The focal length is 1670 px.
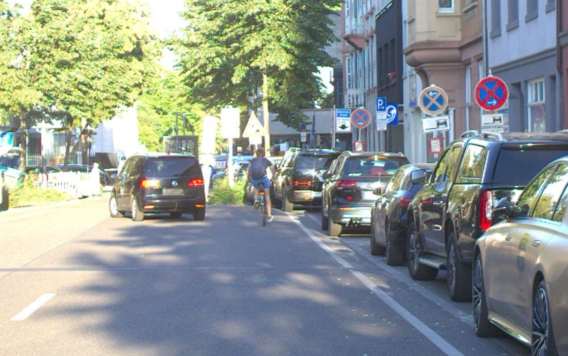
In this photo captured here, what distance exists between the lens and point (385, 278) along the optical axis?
20.7 metres

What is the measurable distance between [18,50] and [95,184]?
49.0 feet

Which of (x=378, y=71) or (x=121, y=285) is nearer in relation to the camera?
(x=121, y=285)

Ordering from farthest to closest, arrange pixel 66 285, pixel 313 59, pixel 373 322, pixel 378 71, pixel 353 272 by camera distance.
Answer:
pixel 378 71 > pixel 313 59 > pixel 353 272 > pixel 66 285 > pixel 373 322

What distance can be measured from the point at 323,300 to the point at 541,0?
20.5 m

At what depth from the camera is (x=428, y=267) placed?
20.6 meters

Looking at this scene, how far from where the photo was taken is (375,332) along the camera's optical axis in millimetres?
14075

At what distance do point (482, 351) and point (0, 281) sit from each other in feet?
29.1

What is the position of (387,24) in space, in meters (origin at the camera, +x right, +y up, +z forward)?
(4.60, 6.75, 74.03)

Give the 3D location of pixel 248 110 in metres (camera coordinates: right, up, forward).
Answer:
(-1.20, 2.25, 56.55)

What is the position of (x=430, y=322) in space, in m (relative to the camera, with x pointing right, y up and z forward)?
(1.32, -1.30, 15.16)

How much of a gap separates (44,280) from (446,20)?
28.0 m

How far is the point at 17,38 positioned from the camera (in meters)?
55.4

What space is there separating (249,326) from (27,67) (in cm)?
5089

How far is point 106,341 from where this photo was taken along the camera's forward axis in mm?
13357

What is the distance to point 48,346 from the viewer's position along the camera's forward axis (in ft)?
42.6

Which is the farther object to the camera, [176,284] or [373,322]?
[176,284]

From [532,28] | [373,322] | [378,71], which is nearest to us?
[373,322]

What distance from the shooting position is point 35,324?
14.8 m

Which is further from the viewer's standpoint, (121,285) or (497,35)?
(497,35)

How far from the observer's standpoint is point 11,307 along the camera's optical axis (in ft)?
53.9

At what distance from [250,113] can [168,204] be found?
1714 centimetres

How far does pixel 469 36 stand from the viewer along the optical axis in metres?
46.4
